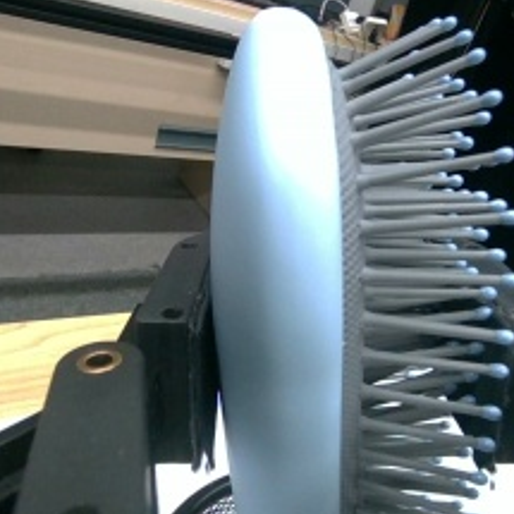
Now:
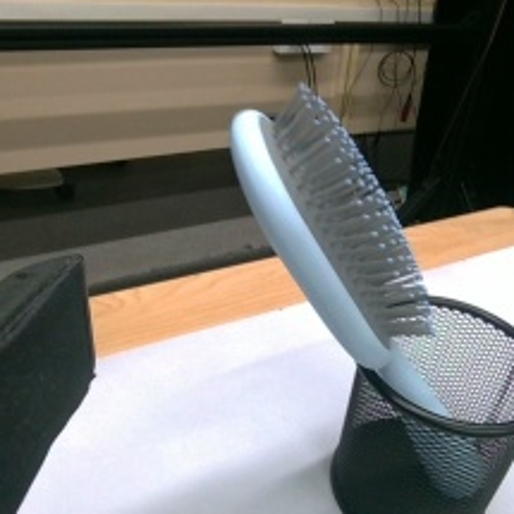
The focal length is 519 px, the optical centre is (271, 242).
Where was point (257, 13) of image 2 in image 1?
[206, 19]
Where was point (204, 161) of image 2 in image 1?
[129, 165]
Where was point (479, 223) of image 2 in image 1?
hidden
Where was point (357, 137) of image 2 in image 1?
hidden
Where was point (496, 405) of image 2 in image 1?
out of view
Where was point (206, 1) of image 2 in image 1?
out of view
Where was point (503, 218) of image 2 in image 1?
hidden
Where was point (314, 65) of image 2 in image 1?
hidden
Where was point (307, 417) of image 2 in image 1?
out of view
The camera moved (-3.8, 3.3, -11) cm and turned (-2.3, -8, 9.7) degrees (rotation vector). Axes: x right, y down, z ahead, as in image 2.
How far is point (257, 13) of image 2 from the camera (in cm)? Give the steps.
Match in image 1: (206, 19)
Lens distortion: small
Without the rotation = (206, 19) rotated by (2.3, 8, -9.7) degrees = (239, 5)
Parallax in x = 239 − 257 = -18 px
Pixels from centre = 239 − 271 = -32 px
Depth = (focal length × move right − pixels from centre × move ahead) ÷ parallax = (519 × (-3.8) − (-32) × (-11)) ÷ (-18) = (-1972.2 − 352) ÷ (-18) = -2324.2 ÷ (-18) = 129.1 cm
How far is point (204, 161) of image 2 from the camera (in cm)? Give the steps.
Match in image 1: (129, 165)
Lens distortion: small
Without the rotation = (129, 165) rotated by (2.3, 8, -9.7) degrees = (191, 165)
Parallax in x = 191 − 204 = -13 px
Pixels from centre = 191 − 271 = -80 px
Depth = (focal length × move right − pixels from centre × move ahead) ÷ parallax = (519 × (-3.8) − (-80) × (-11)) ÷ (-13) = (-1972.2 − 880) ÷ (-13) = -2852.2 ÷ (-13) = 219.4 cm
